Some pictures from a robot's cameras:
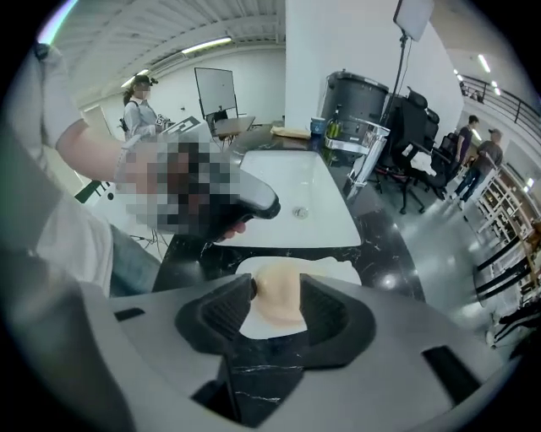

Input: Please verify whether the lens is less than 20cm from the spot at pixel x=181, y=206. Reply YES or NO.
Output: YES.
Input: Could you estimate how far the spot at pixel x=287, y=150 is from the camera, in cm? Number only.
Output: 50.4
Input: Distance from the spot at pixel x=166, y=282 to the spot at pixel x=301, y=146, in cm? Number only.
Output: 64.3
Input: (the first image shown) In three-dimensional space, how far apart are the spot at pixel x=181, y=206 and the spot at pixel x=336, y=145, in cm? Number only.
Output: 33.1
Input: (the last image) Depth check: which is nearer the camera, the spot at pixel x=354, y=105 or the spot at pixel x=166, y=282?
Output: spot at pixel x=166, y=282
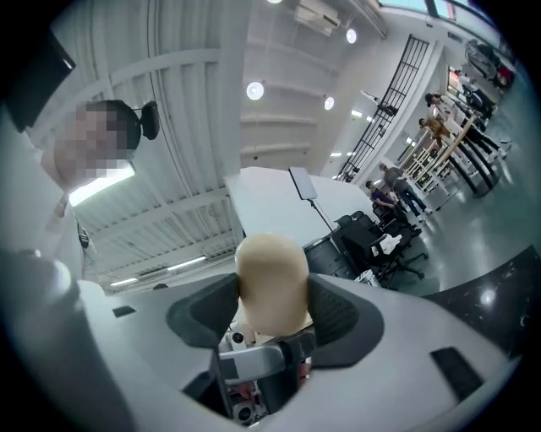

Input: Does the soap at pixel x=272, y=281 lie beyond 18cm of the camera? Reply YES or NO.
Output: NO.
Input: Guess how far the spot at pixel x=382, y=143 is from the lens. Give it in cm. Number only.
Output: 353.9
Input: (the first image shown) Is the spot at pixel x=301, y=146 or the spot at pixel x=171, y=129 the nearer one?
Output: spot at pixel x=171, y=129
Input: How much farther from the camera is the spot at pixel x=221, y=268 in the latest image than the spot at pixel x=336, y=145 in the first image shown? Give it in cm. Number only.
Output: 414.1
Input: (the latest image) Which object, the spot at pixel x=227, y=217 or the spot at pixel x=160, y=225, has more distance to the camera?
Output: spot at pixel x=227, y=217
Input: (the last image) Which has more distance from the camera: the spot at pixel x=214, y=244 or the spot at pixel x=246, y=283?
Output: spot at pixel x=214, y=244
